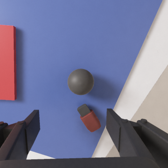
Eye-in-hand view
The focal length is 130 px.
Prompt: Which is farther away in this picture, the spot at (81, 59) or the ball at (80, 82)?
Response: That's the spot at (81, 59).

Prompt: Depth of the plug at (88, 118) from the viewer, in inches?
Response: Close to 6.3 in.

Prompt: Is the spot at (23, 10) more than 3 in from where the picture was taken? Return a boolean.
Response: True

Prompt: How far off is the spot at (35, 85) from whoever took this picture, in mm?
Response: It's 158 mm away.

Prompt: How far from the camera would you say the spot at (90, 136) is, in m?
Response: Estimated at 0.177 m.

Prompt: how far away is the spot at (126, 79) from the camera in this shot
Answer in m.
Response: The depth is 0.167 m.

